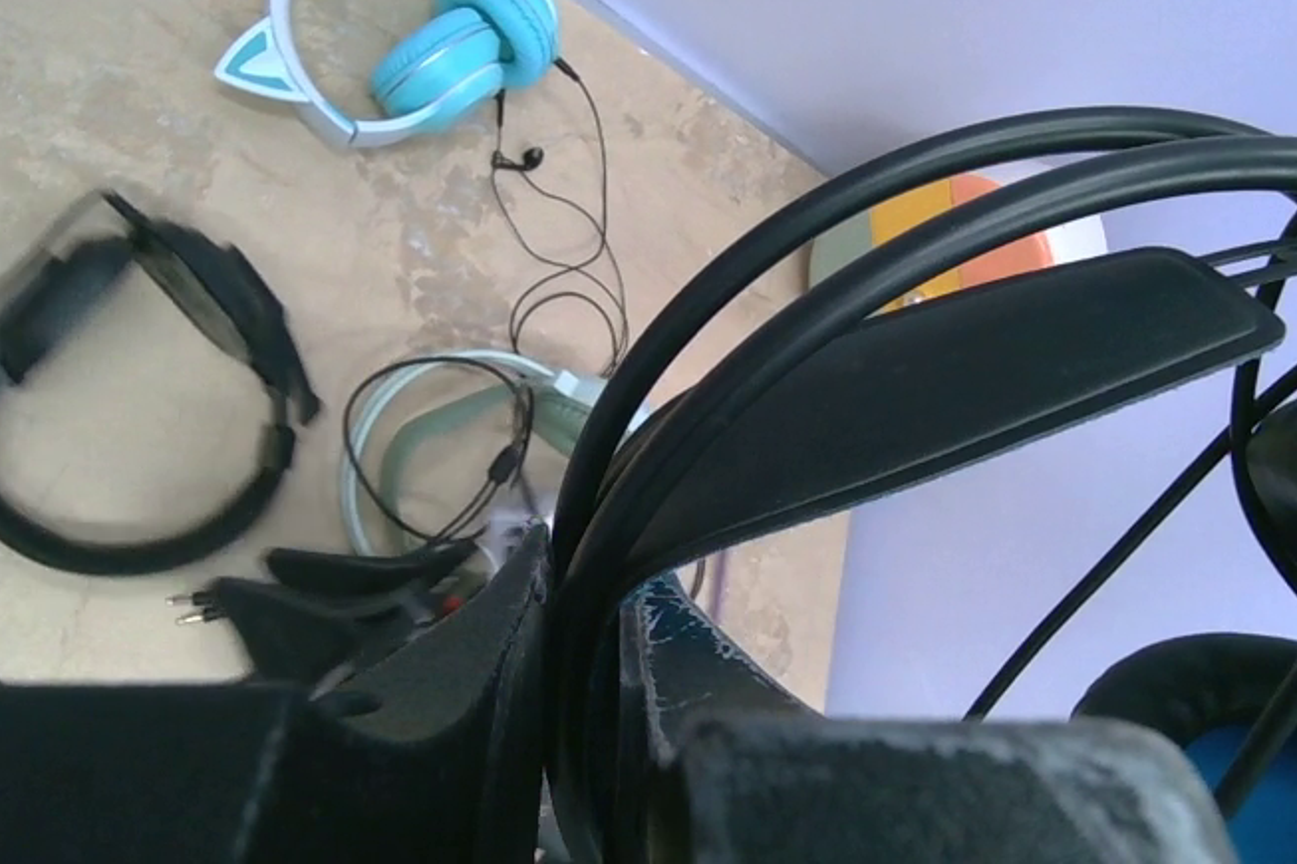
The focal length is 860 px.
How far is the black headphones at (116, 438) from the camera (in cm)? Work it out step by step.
Actual span ~ 19.5 cm
Edge pixels: (50, 567), (217, 244)
Apparent span = sqrt((217 - 50)**2 + (567 - 244)**2) = 364 px
Depth = focal length * actual span / apparent span = 860 * 19.5 / 364 = 46.1 cm
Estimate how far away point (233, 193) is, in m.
0.513
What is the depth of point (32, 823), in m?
0.031
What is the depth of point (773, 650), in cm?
87.1
